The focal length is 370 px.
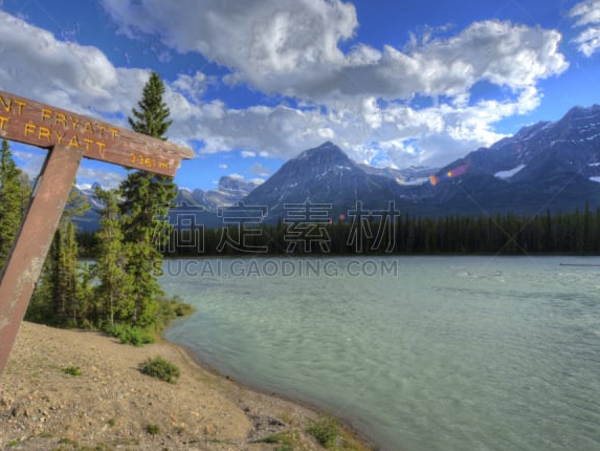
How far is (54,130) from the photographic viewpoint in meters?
5.64

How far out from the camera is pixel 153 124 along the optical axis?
2407 cm

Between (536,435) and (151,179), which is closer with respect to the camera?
(536,435)

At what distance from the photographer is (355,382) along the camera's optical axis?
52.4 feet

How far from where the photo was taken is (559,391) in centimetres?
1513

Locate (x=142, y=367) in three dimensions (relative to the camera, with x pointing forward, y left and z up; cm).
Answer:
(1349, 605, -545)

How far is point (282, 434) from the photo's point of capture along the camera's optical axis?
9393 mm

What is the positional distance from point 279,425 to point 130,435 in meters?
4.34

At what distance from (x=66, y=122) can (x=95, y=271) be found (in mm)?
18171

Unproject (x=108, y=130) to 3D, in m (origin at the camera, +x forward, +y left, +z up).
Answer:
(6.29, 3.36, 1.64)

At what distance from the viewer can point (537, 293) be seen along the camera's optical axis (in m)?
41.5

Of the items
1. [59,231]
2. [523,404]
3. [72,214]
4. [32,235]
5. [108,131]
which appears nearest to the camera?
[32,235]

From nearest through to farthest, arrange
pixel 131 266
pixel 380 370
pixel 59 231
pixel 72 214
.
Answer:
pixel 380 370
pixel 131 266
pixel 59 231
pixel 72 214

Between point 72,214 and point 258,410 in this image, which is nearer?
point 258,410

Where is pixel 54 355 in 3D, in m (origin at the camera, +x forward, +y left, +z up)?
(12.10, 8.58, -4.53)

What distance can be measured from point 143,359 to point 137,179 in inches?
521

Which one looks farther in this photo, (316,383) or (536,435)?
(316,383)

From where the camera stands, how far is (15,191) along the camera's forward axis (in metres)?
29.2

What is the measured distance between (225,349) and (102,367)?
9.50m

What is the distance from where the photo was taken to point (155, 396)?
10.9m

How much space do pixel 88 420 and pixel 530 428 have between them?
1317 cm

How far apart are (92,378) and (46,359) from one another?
201 centimetres

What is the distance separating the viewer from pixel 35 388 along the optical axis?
8814mm
